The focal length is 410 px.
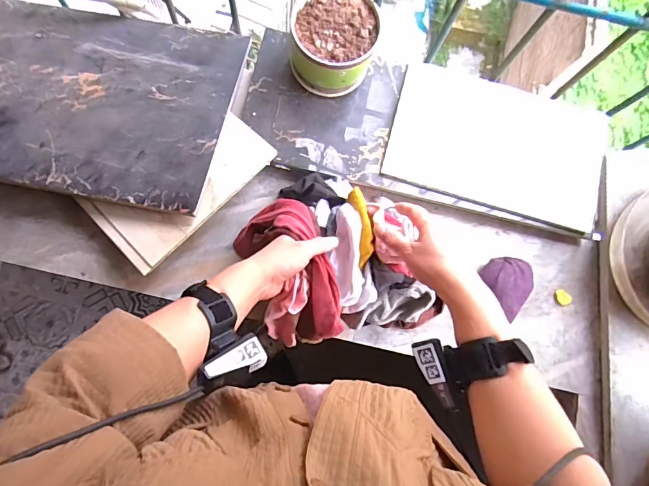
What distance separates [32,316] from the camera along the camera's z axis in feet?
4.080

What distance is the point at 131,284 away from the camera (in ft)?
2.059

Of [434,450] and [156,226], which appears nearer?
[434,450]

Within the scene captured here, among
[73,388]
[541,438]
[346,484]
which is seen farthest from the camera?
[541,438]

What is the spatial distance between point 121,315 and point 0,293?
1.238 metres

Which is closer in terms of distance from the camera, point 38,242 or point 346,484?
point 346,484

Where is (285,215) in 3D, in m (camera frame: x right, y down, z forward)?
(-0.052, -0.036, 0.538)

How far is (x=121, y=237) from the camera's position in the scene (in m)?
0.581

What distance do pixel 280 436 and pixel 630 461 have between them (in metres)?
0.628

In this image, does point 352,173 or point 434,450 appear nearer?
point 434,450

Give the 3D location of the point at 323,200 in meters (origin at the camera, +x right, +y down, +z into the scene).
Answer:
(-0.004, -0.062, 0.601)

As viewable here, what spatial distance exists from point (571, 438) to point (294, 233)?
337 mm

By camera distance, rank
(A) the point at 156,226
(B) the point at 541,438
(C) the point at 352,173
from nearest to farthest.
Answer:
1. (B) the point at 541,438
2. (A) the point at 156,226
3. (C) the point at 352,173

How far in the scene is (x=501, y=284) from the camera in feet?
2.032

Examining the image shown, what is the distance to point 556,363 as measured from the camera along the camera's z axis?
66.0 cm

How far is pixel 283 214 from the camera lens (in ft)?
1.782

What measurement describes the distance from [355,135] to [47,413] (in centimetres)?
54.2

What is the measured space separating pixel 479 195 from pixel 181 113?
0.496 meters

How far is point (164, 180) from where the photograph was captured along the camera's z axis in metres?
0.577

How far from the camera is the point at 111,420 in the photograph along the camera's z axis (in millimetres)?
302

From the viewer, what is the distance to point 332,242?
1.743ft

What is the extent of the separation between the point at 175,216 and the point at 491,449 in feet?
1.553

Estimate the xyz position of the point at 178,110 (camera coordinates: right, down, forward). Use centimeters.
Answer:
(-22.7, -20.6, 62.8)
